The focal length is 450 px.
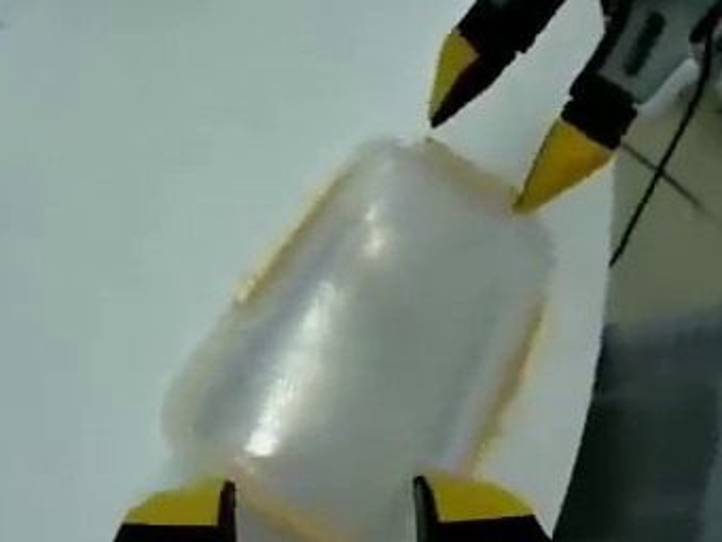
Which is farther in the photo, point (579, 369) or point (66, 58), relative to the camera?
point (66, 58)

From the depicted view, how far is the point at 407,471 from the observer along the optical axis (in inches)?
8.33

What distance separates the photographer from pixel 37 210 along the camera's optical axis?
0.226 meters

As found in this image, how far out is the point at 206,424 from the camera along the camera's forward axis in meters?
0.200

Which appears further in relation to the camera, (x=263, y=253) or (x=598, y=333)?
(x=598, y=333)

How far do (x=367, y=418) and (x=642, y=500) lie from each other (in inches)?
7.05

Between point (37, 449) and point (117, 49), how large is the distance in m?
0.308

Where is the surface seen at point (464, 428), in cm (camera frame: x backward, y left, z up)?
(-22.8, -5.7, -8.4)

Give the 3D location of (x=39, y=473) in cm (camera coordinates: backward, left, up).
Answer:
(-16.6, 15.9, -10.2)

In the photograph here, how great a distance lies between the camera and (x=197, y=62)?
308 mm

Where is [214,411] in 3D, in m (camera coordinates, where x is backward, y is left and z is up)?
(-0.204, 0.071, -0.069)

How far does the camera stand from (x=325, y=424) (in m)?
0.213

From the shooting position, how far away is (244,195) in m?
0.263

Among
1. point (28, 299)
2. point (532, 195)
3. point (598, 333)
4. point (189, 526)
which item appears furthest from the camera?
point (598, 333)

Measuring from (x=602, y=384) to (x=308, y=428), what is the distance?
0.680 feet

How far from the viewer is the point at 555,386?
25.3 cm

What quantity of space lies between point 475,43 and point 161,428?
0.757ft

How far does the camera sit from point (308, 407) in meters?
0.215

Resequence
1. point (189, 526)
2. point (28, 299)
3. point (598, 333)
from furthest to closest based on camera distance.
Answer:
point (598, 333)
point (28, 299)
point (189, 526)

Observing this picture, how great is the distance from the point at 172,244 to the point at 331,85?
0.174 metres

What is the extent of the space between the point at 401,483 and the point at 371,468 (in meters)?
0.017

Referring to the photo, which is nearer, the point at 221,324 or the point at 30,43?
the point at 221,324

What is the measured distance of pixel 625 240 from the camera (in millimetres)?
1402
